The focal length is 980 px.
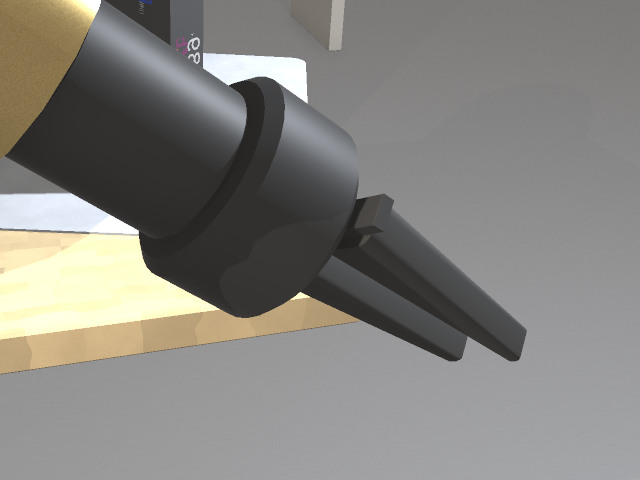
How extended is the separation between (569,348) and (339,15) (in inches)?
61.12

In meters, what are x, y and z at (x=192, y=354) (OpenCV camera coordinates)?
(-0.204, 0.183, 1.569)

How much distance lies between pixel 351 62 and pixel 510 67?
479 mm

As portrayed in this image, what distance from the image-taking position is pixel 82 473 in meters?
1.32

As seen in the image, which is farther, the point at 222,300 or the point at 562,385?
the point at 562,385

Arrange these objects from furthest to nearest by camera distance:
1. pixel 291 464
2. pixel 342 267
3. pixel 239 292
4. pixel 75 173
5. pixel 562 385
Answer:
pixel 562 385 > pixel 291 464 > pixel 342 267 > pixel 239 292 > pixel 75 173

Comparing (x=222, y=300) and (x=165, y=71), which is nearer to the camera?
(x=165, y=71)

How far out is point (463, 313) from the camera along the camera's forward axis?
15.35 inches

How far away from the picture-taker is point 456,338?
450 millimetres

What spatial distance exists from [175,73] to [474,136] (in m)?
2.17

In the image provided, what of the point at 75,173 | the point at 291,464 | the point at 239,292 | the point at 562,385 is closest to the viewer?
the point at 75,173

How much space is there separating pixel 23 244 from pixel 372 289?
1.068 ft

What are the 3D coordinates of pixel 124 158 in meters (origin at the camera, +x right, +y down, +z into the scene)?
(-0.063, -0.026, 0.313)

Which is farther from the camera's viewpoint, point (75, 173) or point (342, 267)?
point (342, 267)

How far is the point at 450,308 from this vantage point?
0.39 meters

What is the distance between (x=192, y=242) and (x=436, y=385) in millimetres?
1247

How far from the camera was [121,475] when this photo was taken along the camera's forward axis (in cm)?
132.0

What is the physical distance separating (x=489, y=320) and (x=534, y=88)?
8.116ft

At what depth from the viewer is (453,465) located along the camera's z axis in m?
1.38

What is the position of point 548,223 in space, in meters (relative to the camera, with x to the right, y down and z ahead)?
(0.477, -0.034, 2.047)

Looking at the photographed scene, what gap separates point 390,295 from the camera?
0.43 m

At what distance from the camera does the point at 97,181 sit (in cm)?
31.9

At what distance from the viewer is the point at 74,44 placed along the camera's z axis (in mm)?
287
